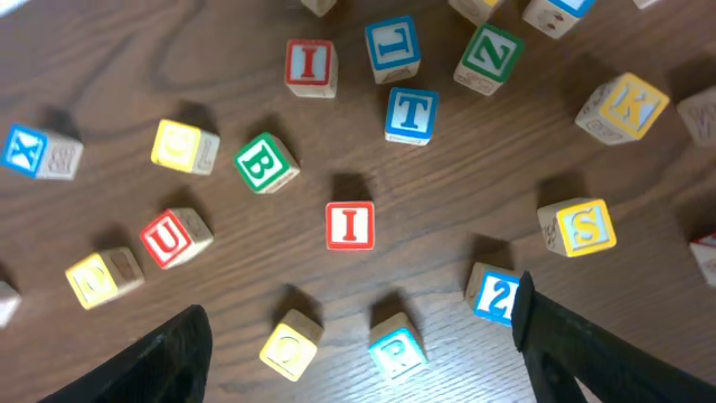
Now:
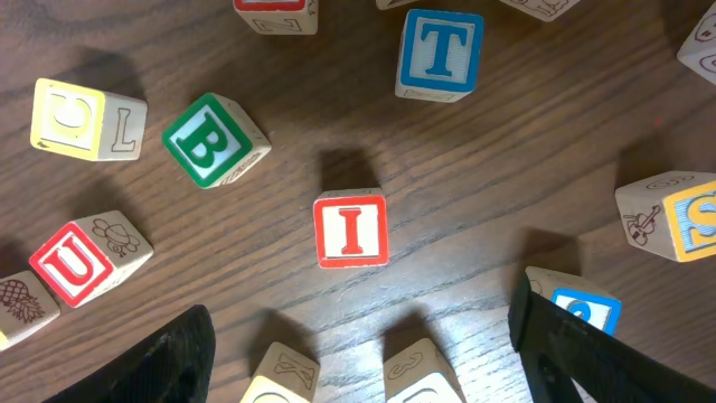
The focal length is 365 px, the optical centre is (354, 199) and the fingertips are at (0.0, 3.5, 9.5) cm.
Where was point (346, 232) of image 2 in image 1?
[346, 225]
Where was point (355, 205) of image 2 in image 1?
[353, 208]
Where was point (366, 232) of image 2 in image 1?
[359, 227]
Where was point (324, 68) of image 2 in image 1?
[339, 120]
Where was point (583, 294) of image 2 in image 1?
[504, 276]
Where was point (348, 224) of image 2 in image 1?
[348, 220]
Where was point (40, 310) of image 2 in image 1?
[133, 275]
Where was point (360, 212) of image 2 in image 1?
[356, 212]
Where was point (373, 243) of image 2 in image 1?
[364, 235]
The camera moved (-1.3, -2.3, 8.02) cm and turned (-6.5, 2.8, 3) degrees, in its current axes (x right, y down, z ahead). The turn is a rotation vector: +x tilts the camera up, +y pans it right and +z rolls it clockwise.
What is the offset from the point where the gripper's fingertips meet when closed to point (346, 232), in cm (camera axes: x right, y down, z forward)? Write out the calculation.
Same point in image 1: (346, 225)
Lens distortion: small
Without the rotation = (346, 225) rotated by (6.5, -2.8, -3) degrees = (328, 184)
Shift in y = 184 − 232 = -48 px
Pixels from centre = 184 − 199 = -15 px
Depth = (focal length × move down − pixels from centre × move ahead) / shift = (365 × (-2.3) − (-15) × 8.02) / (-48) = (-839.5 − (-120.3)) / (-48) = -719.2 / (-48) = 15.0 cm
Right of the camera = (x − centre x) × depth / focal length = (346 − 354) × 15.0 / 365 = -0.3 cm
Down from the camera = (y − centre y) × depth / focal length = (232 − 199) × 15.0 / 365 = 1.4 cm
From the fingertips = (right, down, depth) − fingertips = (-0.3, 1.4, 15.0) − (0.0, 3.5, 9.5) = (-0.3, -2.1, 5.5) cm
Would closing now pinch that exact spot? no
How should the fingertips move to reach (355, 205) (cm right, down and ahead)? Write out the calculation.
Same point in image 1: (353, 208)
Lens distortion: small
Without the rotation = (353, 208) rotated by (6.5, -2.8, -3) degrees = (334, 167)
Shift in y = 167 − 205 = -38 px
Pixels from centre = 167 − 199 = -32 px
Depth = (focal length × move down − pixels from centre × move ahead) / shift = (365 × (-2.3) − (-32) × 8.02) / (-38) = (-839.5 − (-256.64)) / (-38) = -582.86 / (-38) = 15.3 cm
Right of the camera = (x − centre x) × depth / focal length = (355 − 354) × 15.3 / 365 = 0.0 cm
Down from the camera = (y − centre y) × depth / focal length = (205 − 199) × 15.3 / 365 = 0.3 cm
From the fingertips = (right, down, depth) − fingertips = (0.0, 0.3, 15.3) − (0.0, 3.5, 9.5) = (0.0, -3.2, 5.8) cm
Would closing now pinch that exact spot? no
